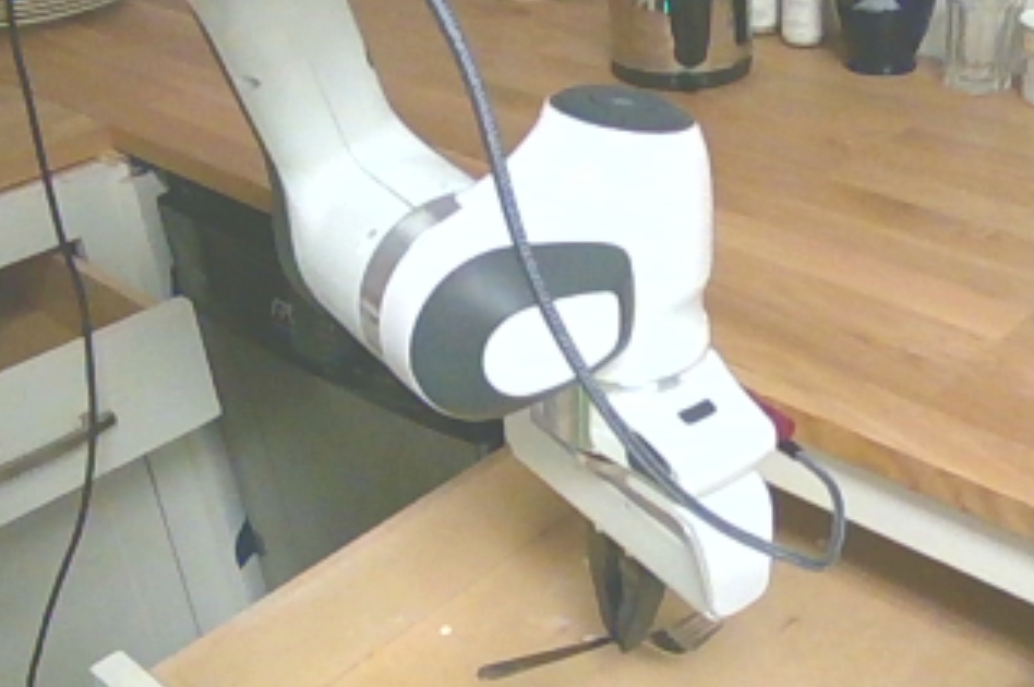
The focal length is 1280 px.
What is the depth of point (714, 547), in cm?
63.1
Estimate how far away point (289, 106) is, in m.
0.57
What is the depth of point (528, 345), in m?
0.55
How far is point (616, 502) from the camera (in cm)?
69.9
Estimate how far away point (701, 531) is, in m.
0.63
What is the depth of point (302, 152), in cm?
58.9
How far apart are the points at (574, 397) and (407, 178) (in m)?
0.14
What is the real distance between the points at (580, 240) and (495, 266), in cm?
4.4
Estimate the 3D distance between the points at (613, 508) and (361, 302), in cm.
19.9
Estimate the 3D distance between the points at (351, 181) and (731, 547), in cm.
25.6
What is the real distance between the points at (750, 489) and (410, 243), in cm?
21.1
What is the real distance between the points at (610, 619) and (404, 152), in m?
0.31
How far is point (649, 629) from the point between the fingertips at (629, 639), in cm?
1.7
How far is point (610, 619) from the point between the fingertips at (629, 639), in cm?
2.2
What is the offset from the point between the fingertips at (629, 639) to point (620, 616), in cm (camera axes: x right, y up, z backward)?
-0.5, 1.9, 2.4
